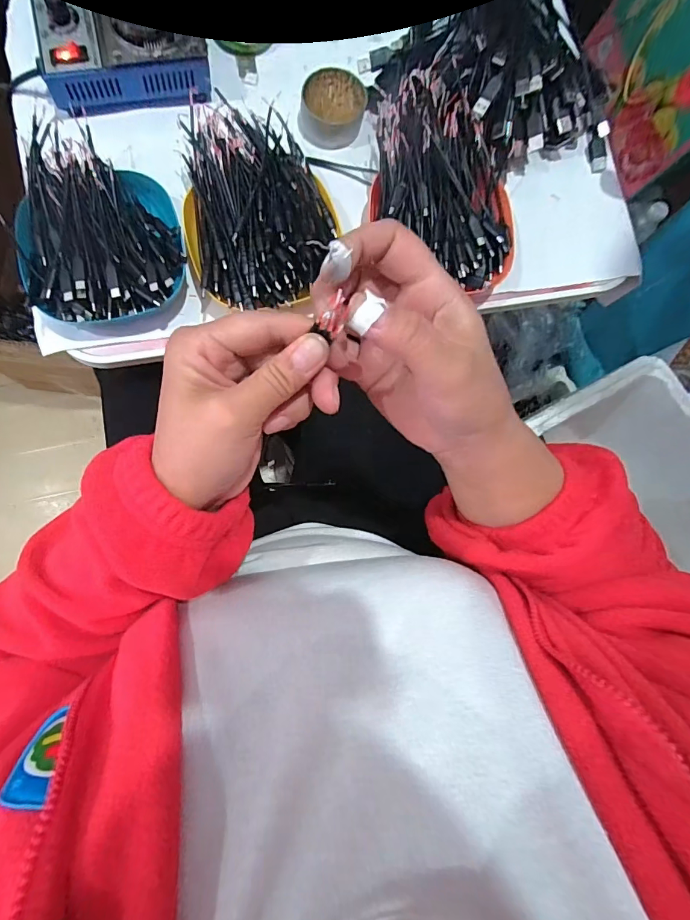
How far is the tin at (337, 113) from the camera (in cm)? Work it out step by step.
Edges: (333, 67), (333, 149)
Real size ≈ 8.3 cm
Size in pixels = 149 − 67 = 82 px
Focal length ≈ 430 px
Distance from the camera = focal length × real size ÷ size in pixels = 430 × 8.3 ÷ 82 = 43.5 cm
